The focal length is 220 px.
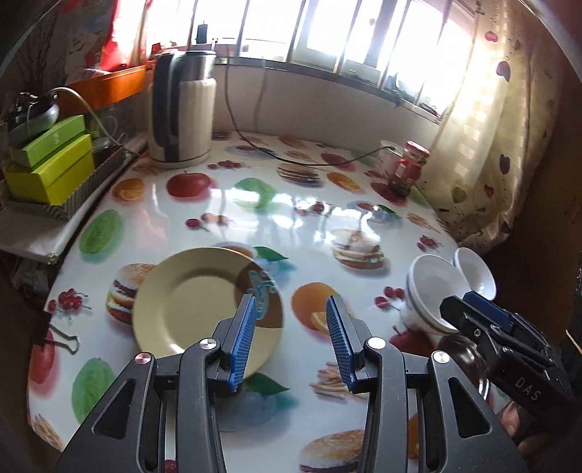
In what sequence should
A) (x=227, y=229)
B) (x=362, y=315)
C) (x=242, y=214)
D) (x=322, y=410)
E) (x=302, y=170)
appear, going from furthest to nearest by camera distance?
(x=302, y=170)
(x=242, y=214)
(x=227, y=229)
(x=362, y=315)
(x=322, y=410)

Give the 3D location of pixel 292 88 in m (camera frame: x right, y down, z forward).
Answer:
(0.009, -0.425, 0.505)

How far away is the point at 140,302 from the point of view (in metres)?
0.178

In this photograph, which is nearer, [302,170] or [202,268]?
[202,268]

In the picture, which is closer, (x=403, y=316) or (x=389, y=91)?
(x=403, y=316)

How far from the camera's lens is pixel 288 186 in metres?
0.419

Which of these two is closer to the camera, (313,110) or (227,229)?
(227,229)

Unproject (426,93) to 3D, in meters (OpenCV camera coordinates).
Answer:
(0.464, -0.510, 0.523)

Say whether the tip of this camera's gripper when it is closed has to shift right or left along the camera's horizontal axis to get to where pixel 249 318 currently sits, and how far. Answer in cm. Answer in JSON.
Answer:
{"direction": "left", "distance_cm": 2.0}

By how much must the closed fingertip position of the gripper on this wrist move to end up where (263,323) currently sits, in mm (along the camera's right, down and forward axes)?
(-24, 39, 68)

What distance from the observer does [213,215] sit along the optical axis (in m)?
0.322

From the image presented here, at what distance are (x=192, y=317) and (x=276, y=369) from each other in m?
0.097

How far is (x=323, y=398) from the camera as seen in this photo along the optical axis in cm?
18.3

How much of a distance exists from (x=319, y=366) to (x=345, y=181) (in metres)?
0.403

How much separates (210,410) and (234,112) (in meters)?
0.657

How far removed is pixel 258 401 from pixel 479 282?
0.408m

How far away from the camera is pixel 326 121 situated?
0.581 metres

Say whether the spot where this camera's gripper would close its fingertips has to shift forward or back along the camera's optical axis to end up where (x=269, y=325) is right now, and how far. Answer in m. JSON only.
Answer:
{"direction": "forward", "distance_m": 0.066}

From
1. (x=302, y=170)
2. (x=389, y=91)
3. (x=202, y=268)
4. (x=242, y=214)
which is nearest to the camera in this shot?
(x=202, y=268)

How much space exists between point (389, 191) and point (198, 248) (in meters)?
0.468

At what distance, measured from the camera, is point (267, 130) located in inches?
23.26

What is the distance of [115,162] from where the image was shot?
358 millimetres

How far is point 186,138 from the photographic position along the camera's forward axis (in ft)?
1.178

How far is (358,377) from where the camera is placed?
2.40 inches

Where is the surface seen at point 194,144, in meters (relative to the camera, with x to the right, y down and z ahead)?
(-0.186, -0.195, 0.379)

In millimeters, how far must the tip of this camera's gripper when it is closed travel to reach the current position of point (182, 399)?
88

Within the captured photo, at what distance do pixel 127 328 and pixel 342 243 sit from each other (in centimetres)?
31.5
